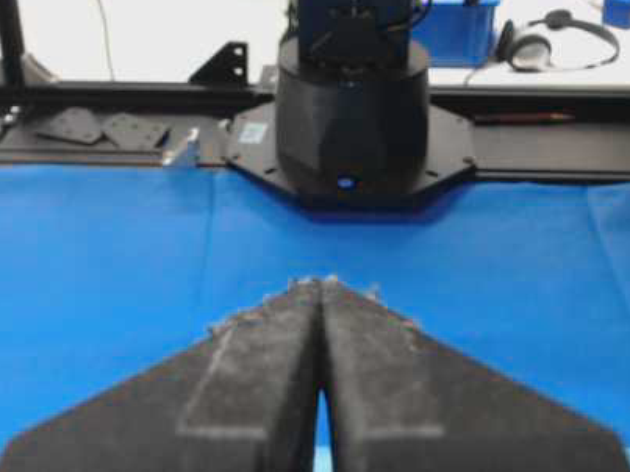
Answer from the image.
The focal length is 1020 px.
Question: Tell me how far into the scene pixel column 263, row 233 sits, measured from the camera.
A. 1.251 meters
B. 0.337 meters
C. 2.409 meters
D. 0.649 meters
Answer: D

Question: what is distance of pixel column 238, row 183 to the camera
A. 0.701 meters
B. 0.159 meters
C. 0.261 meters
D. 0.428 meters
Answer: A

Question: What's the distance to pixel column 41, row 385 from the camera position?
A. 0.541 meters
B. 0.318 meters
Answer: A

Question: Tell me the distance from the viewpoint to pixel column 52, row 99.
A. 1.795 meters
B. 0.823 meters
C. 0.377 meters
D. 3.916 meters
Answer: B

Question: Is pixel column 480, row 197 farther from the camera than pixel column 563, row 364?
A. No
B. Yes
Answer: B

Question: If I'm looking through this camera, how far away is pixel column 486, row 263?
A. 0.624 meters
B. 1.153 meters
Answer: A

